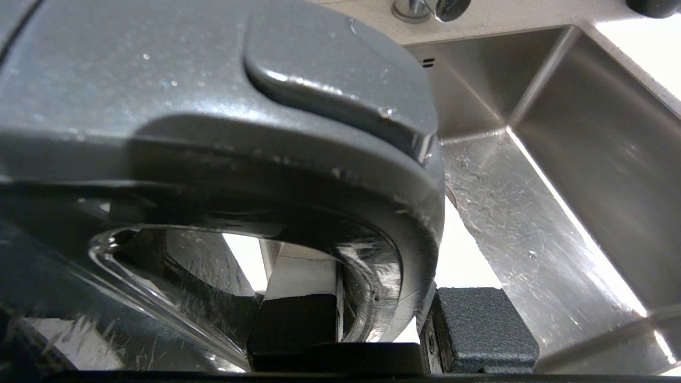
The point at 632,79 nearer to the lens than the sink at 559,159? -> yes
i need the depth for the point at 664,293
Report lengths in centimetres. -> 45.9cm
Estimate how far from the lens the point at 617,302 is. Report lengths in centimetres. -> 48.8cm
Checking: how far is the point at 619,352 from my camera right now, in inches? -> 17.8in
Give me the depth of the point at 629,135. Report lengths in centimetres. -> 45.5cm
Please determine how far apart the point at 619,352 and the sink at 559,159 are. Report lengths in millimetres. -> 287mm
